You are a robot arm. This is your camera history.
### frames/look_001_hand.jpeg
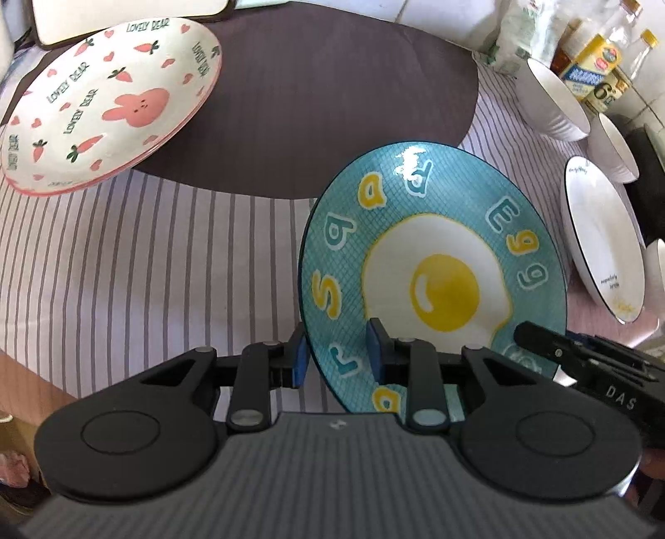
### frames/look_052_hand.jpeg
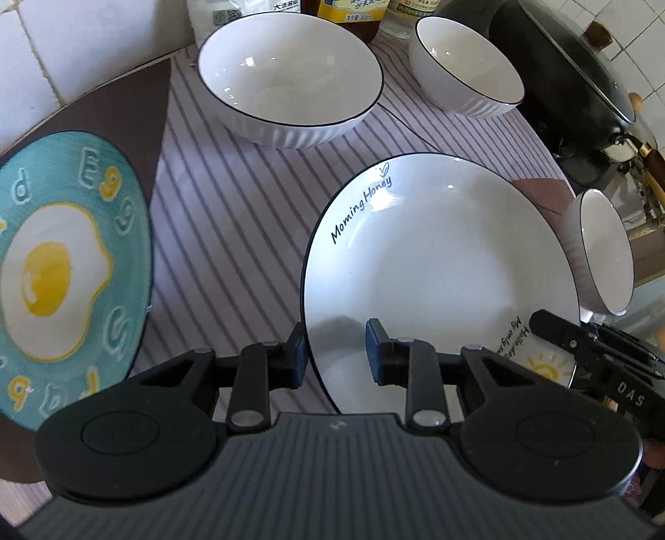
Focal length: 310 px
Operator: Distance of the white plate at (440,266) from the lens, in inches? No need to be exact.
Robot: That's 8 inches.
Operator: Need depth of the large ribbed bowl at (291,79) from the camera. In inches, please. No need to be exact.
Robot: Roughly 9 inches.
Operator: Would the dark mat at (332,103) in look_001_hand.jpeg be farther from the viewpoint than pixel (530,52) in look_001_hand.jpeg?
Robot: No.
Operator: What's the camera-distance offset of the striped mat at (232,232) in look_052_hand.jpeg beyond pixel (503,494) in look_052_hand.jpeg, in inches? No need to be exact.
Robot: by 6 inches
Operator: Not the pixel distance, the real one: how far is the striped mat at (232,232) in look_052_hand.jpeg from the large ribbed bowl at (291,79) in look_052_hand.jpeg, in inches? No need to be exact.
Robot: My estimate is 6 inches.
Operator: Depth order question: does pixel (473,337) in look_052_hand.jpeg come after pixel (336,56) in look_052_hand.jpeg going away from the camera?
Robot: No.
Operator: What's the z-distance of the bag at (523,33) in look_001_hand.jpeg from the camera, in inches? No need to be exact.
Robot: Looks like 11 inches.
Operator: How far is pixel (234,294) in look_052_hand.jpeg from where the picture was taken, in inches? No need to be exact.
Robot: I'd estimate 7 inches.
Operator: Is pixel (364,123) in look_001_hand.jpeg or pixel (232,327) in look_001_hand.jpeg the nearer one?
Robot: Pixel (232,327) in look_001_hand.jpeg, by the look of it.
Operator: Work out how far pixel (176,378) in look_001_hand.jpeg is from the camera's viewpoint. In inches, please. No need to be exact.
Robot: It's roughly 3 inches from the lens.
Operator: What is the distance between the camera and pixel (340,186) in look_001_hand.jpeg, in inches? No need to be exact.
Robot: 6 inches from the camera.
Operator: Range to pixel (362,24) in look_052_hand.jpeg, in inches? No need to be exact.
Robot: Around 10 inches.
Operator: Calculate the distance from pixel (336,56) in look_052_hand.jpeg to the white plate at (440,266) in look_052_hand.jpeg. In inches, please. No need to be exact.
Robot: I'd say 7 inches.
